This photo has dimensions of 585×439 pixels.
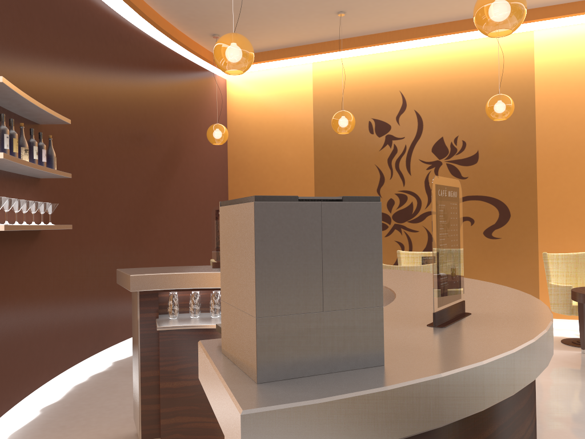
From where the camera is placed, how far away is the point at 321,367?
37.9 inches

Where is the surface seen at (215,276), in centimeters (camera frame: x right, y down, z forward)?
(-47, 35, 311)

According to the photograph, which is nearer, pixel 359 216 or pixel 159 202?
pixel 359 216

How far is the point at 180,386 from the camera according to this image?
2888 millimetres

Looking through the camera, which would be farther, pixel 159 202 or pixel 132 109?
pixel 159 202

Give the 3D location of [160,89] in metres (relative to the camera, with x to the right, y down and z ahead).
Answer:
(-1.73, -1.71, 6.65)

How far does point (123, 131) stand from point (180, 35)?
1.84m

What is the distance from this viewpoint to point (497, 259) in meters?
6.82

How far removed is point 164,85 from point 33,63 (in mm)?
2736

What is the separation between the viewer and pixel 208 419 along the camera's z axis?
9.50 ft

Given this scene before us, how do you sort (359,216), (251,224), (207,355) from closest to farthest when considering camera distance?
(251,224), (359,216), (207,355)

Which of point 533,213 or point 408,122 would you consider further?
point 408,122

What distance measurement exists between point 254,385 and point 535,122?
679 centimetres

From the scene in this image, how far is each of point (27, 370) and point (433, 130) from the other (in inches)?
225

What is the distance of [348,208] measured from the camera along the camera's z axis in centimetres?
99

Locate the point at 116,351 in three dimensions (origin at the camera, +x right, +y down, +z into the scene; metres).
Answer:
(-1.95, 1.47, 5.63)

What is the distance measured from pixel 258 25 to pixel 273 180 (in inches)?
94.6

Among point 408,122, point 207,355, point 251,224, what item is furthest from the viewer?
point 408,122

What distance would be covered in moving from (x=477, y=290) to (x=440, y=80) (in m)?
5.66

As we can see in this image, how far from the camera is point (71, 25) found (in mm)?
4773

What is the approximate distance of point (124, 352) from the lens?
18.3 feet

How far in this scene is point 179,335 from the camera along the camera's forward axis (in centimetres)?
289

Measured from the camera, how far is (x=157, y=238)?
650 cm
